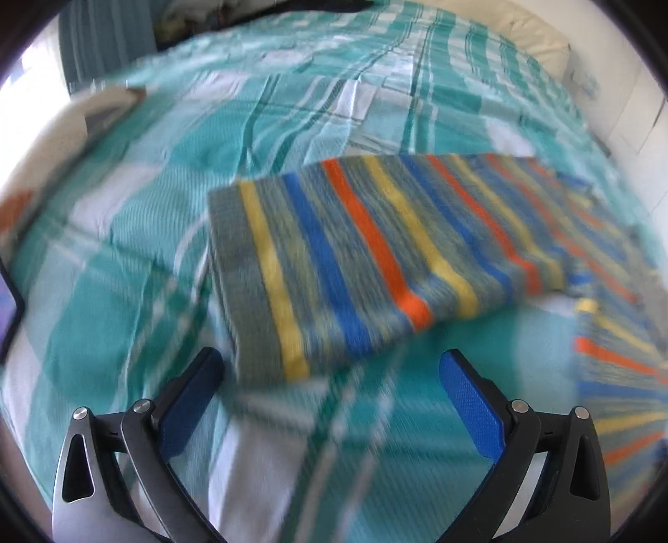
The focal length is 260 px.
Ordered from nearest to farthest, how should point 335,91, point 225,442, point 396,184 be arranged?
point 225,442
point 396,184
point 335,91

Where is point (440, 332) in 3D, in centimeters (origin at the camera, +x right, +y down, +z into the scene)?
(5.1, 2.5, 11.1)

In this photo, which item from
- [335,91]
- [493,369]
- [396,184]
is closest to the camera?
[493,369]

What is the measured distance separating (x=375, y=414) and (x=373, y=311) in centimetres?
4.3

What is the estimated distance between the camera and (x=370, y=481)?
3.02 inches

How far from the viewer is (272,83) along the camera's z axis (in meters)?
0.20

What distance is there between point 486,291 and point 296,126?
0.17 meters

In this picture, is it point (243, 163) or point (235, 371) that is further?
point (243, 163)

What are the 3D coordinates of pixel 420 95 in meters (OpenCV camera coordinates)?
(0.106, -0.214, 0.235)

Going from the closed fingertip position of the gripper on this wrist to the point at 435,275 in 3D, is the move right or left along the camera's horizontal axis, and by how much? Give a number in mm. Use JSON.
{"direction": "right", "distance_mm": 50}

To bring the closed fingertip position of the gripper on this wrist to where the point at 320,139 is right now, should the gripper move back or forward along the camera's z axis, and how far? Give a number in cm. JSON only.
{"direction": "forward", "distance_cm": 3.3}

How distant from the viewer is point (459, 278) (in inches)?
4.53

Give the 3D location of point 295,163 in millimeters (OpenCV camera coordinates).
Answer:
(-22, -72, 151)

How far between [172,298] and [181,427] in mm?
63

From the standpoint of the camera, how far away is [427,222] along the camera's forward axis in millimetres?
133

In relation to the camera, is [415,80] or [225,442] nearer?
[225,442]

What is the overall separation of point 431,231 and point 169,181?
17.1 cm

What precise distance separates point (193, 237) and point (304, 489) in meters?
0.13

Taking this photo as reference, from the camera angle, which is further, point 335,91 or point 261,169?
point 335,91

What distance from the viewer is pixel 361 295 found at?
110 mm

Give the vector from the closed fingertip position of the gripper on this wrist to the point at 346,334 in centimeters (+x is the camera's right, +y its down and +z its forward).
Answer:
(0.7, -1.2, -2.9)

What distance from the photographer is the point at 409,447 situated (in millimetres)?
84

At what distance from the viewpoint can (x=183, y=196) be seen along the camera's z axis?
0.450 ft

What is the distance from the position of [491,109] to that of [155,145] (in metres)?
0.40

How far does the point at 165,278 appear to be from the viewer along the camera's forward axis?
110 mm

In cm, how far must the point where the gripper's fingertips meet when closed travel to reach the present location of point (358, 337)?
3.3

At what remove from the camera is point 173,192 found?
0.456ft
